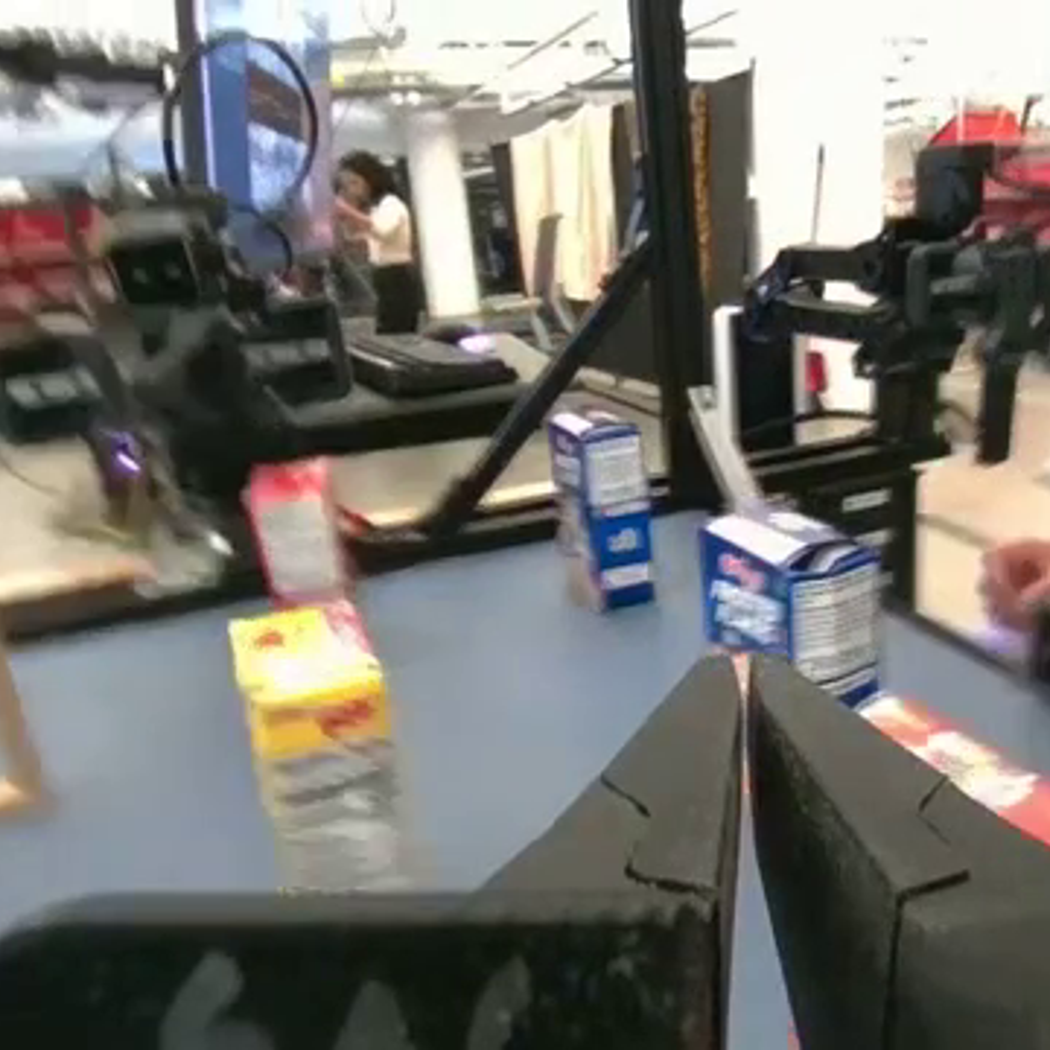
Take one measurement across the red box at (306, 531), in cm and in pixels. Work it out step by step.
True size ≈ 4.7 cm
Edge pixels: (257, 540), (344, 525)
Apparent size = √((344 − 257)² + (540 − 525)²) = 88 px
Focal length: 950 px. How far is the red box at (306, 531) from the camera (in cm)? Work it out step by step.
Distance from the camera = focal length × true size / apparent size = 950 × 4.7 / 88 = 50.7 cm
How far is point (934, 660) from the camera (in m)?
0.53
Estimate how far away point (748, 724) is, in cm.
9.0
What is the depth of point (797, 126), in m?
4.18
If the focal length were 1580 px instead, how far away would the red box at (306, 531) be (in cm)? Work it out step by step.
Distance from the camera = focal length × true size / apparent size = 1580 × 4.7 / 88 = 84.4 cm
